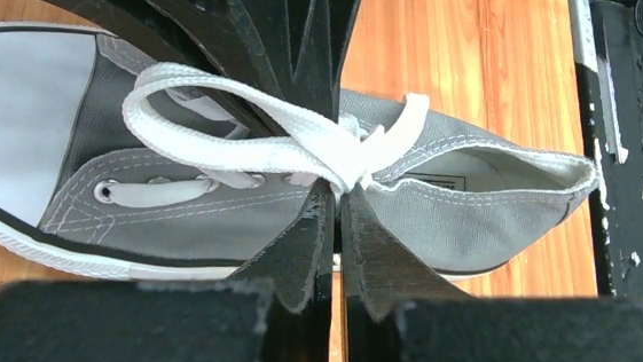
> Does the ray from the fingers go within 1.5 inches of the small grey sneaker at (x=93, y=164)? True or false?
false
